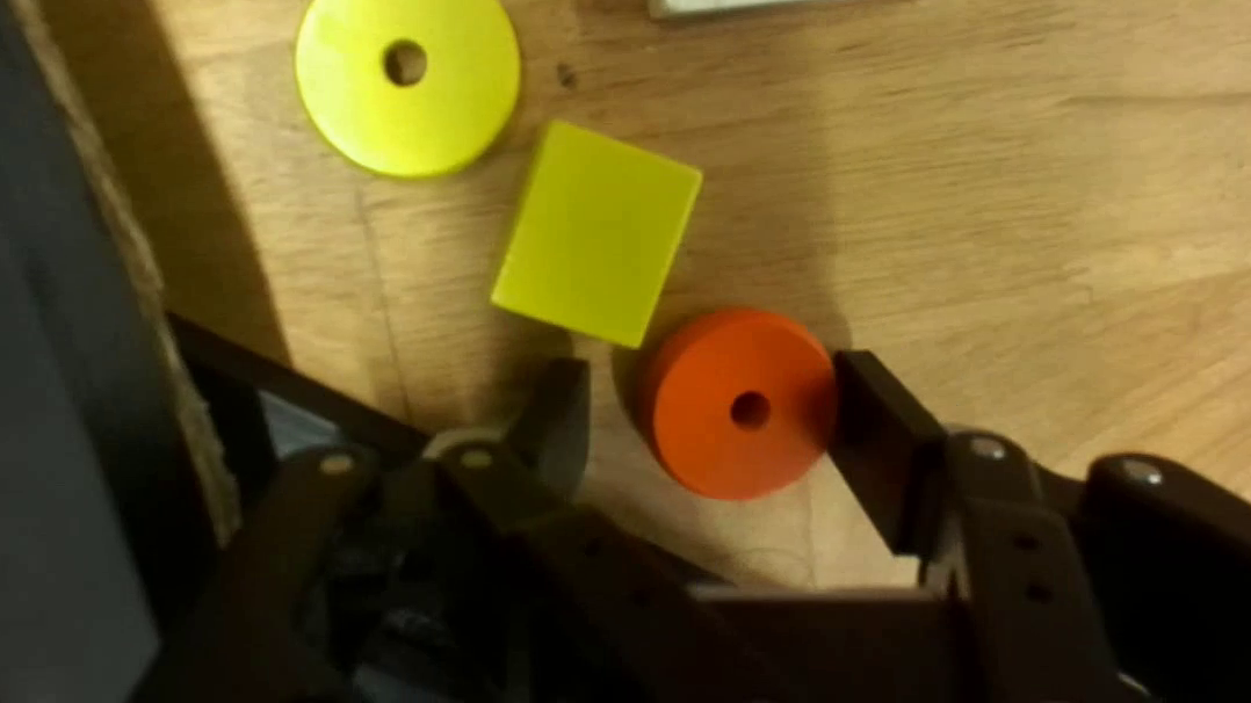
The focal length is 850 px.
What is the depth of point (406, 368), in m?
0.159
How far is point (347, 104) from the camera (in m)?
0.138
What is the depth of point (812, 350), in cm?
15.5
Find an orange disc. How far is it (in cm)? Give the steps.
Position in the image: (711, 408)
Edges: (736, 500), (746, 308)
Size in pixels = √((746 - 736)² + (500 - 308)²) = 192 px
True size ≈ 3.6 cm
Distance = focal length · true size / size in pixels = 850 · 3.6 / 192 = 15.9 cm
